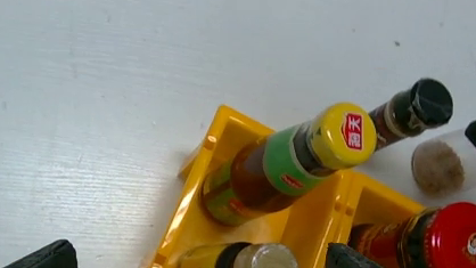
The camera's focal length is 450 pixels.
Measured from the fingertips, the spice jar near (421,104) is 0.279 metres away.
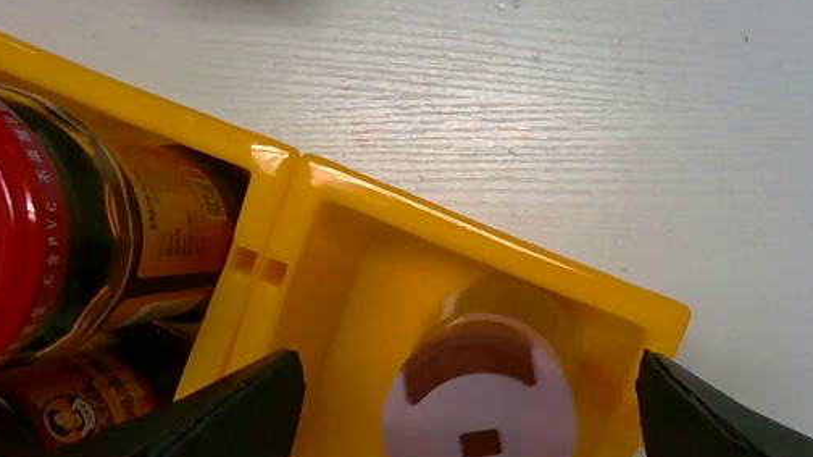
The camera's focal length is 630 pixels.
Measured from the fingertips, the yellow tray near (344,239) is 0.087 metres away.
